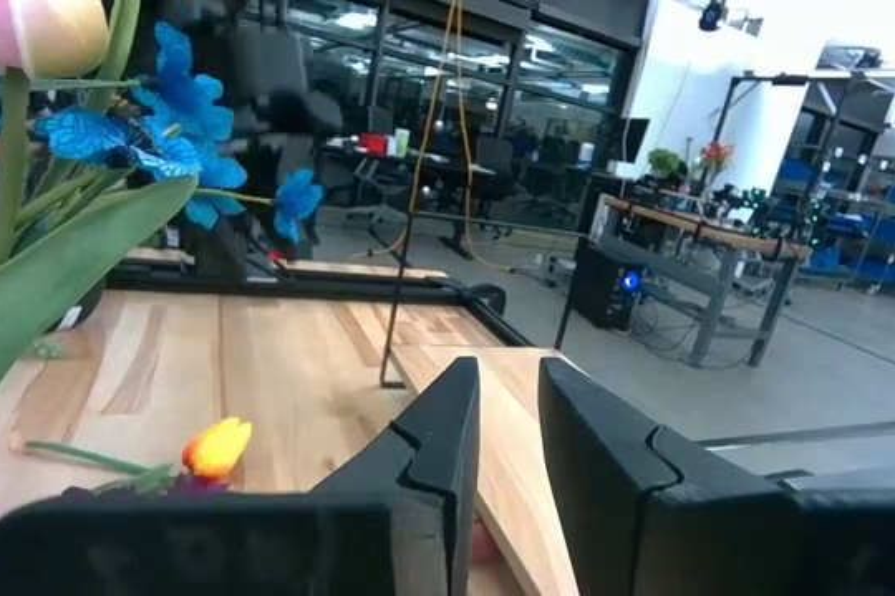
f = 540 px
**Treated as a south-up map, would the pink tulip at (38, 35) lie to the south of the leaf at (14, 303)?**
yes

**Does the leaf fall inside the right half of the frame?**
no

